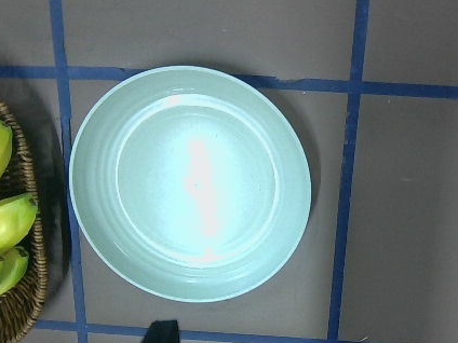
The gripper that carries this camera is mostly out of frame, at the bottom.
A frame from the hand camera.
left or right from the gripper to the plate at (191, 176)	Left
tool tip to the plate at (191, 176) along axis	26.8 centimetres
